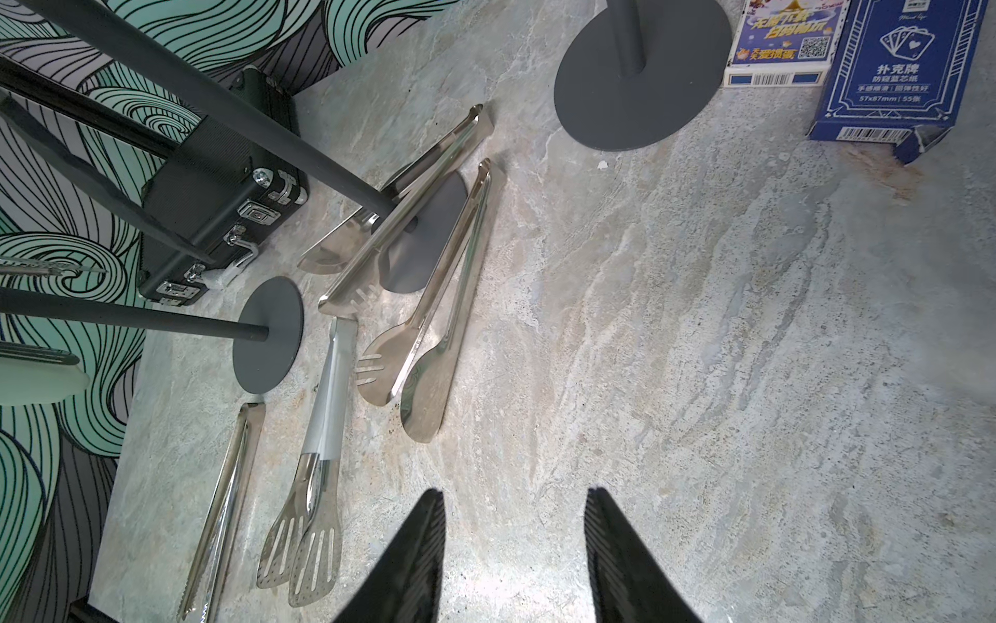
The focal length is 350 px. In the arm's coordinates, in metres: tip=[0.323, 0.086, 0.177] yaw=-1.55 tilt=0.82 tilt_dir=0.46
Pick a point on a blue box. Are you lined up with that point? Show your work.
Blue box: pixel (897, 79)
Going straight down, the gripper lands at: (611, 448)
Gap right in the image ≈ 0.184 m
Gap up in the image ≈ 0.204 m
Image right, in the arm's axes = (cos(yaw), sin(yaw)) = (cos(-1.55), sin(-1.55)) = (0.021, -1.000)
Image up, in the arm's axes = (-sin(yaw), cos(yaw)) = (1.000, 0.021)
Move = gap right × image right + gap up × image up = 0.184 × (0.021, -1.000) + 0.204 × (1.000, 0.021) = (0.208, -0.180) m
New position = tip + move = (0.323, 0.086) + (0.208, -0.180) = (0.531, -0.094) m
Length of the move = √(0.208² + (-0.180)²) = 0.275 m
Lined up (within 0.02 m)? 0.275 ≥ 0.02, so no
